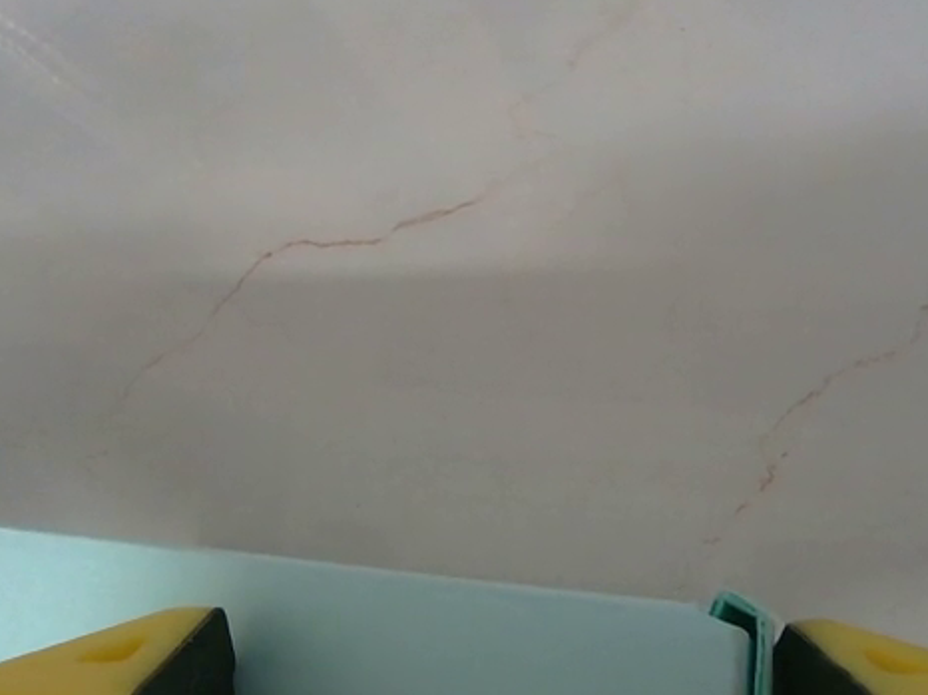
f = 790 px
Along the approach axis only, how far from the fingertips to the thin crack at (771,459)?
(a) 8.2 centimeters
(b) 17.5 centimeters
a
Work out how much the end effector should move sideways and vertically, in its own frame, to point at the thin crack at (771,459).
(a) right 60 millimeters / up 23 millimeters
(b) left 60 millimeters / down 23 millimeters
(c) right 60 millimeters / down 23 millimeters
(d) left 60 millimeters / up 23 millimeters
c
